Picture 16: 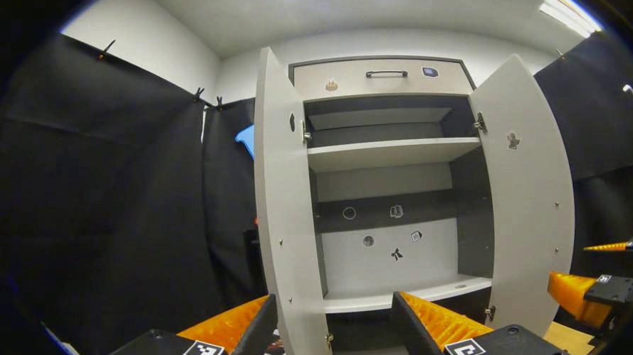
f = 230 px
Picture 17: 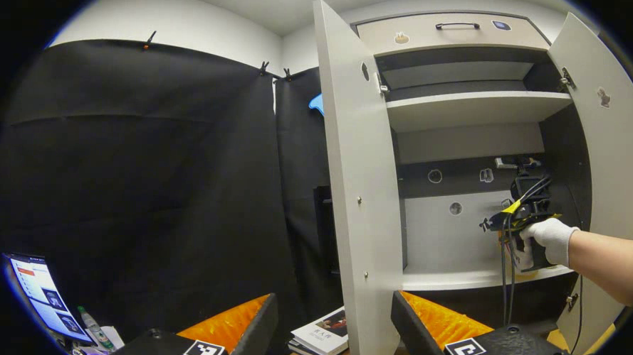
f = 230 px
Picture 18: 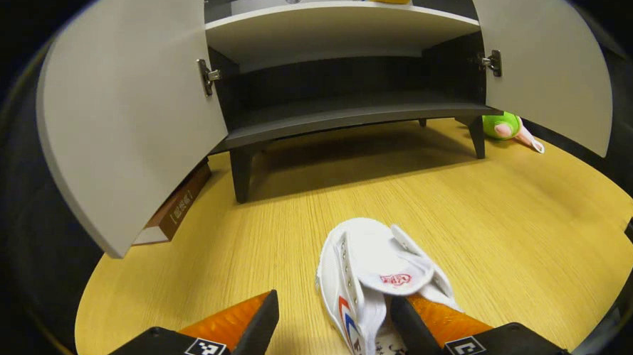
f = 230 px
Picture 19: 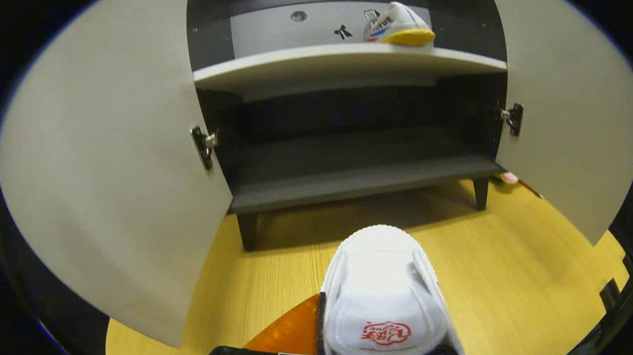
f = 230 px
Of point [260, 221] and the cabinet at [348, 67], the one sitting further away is point [260, 221].
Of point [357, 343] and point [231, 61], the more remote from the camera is point [231, 61].
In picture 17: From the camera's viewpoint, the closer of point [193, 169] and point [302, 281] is point [193, 169].
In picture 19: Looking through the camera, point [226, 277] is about 0.34 meters away.
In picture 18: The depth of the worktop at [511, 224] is 0.21 meters.
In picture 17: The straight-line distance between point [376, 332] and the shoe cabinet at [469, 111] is 0.56 meters.
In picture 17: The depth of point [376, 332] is 0.25 meters.
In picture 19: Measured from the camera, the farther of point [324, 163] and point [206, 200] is point [324, 163].
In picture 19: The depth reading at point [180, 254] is 0.18 meters.
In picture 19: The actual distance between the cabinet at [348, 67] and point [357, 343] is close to 0.41 meters.
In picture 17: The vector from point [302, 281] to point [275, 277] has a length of 0.14 meters.
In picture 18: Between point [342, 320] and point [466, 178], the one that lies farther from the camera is point [466, 178].
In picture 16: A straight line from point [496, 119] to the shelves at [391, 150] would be 0.29 meters long.
